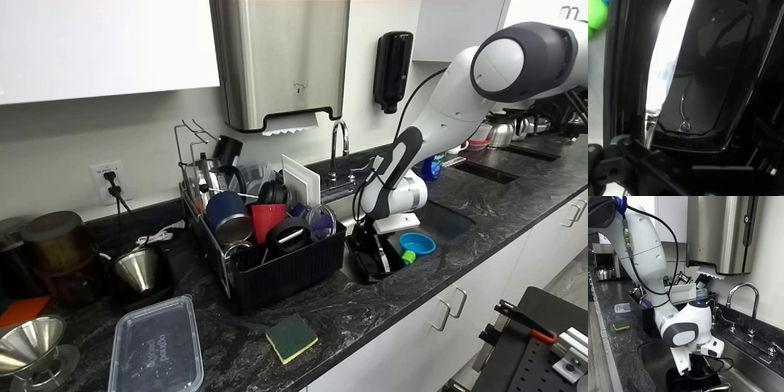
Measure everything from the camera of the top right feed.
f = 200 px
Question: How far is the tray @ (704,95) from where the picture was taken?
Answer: 0.207 metres.

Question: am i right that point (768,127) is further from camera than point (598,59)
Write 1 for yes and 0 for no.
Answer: 0

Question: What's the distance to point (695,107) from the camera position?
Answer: 0.212 metres.

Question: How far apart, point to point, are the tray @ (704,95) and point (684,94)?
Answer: 0.020 metres.

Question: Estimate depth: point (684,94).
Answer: 0.204 metres.

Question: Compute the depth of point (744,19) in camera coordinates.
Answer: 0.175 metres.

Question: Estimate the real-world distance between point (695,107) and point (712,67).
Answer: 0.045 metres.

